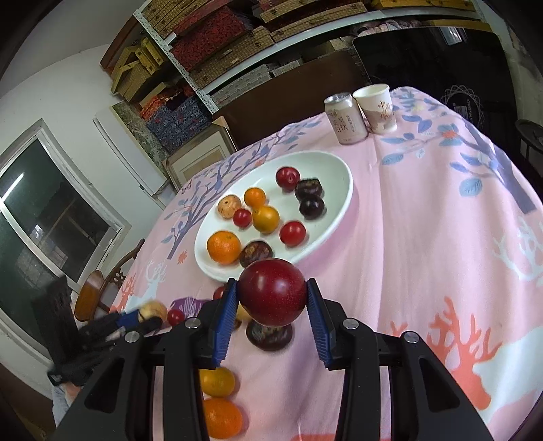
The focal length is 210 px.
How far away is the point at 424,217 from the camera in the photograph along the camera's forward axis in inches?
6.94

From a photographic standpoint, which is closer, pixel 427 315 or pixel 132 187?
pixel 427 315

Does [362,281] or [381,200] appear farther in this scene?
[381,200]

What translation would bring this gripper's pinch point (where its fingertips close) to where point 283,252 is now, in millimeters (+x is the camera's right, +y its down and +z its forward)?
(12, -11, 125)

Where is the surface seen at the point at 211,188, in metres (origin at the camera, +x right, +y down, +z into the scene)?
(-0.167, -0.117, 0.551)

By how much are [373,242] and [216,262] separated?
0.199m

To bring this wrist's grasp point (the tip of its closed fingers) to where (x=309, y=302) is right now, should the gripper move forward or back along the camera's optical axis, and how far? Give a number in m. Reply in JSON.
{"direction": "back", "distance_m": 0.025}

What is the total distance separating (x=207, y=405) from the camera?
13.1 cm

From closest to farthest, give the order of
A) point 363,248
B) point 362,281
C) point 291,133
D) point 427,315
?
point 427,315 < point 362,281 < point 363,248 < point 291,133

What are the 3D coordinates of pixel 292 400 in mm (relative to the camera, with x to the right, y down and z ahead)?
(17, 146, 137)

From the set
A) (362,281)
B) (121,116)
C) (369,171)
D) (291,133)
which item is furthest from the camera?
(121,116)

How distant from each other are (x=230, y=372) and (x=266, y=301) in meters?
0.134

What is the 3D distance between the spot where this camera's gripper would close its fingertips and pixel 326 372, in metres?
0.094

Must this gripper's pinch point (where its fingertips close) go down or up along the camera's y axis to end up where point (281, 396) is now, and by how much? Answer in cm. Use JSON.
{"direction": "down", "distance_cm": 11.0}

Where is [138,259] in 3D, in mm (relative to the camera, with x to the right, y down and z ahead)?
(-386, 81, 511)

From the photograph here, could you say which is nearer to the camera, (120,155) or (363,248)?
(363,248)

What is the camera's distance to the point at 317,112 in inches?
38.80

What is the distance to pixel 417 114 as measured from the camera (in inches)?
11.34

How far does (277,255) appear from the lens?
0.256 meters

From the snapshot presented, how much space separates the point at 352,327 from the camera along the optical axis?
0.070 meters

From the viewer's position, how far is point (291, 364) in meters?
0.164

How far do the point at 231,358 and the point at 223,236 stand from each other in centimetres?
15.1

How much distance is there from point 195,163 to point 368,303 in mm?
1440

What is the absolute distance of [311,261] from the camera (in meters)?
0.233

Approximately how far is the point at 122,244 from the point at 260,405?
144.6 cm

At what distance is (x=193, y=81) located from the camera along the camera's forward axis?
973 mm

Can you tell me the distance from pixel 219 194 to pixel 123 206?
115.5 centimetres
